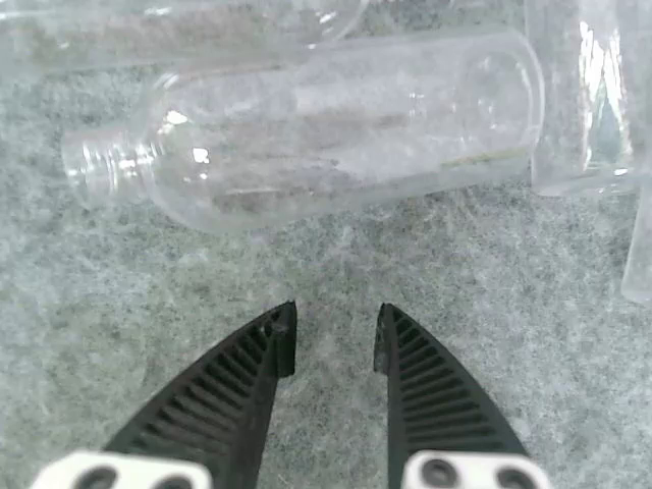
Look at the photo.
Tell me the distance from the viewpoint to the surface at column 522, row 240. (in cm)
That's 14.9 centimetres.
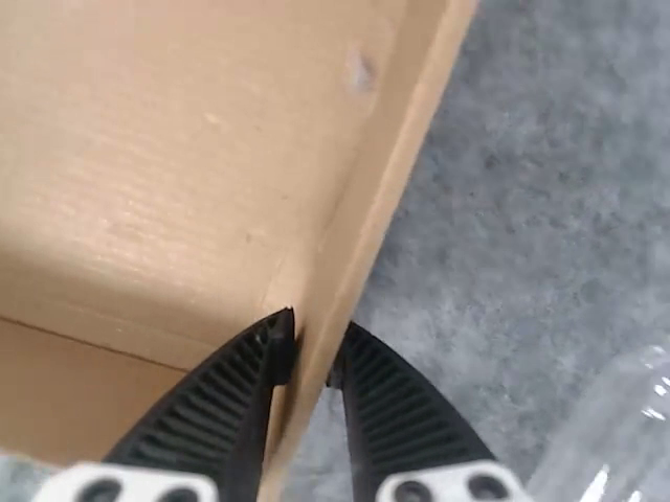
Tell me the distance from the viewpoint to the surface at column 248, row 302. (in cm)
That's 15.7 centimetres.
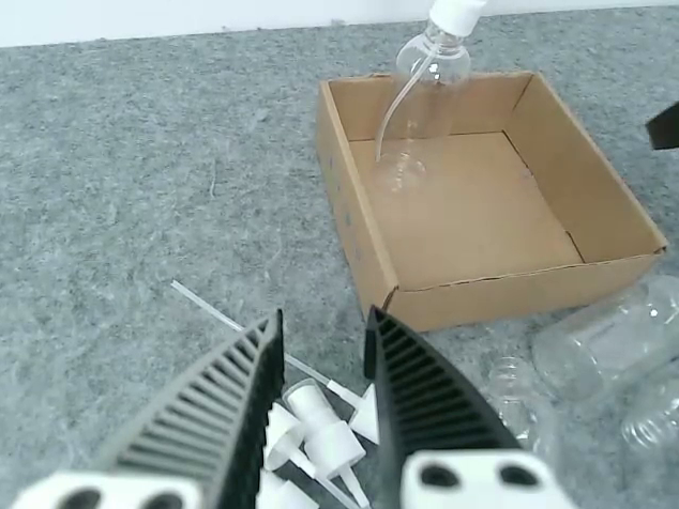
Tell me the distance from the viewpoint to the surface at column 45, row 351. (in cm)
That's 29.5 centimetres.
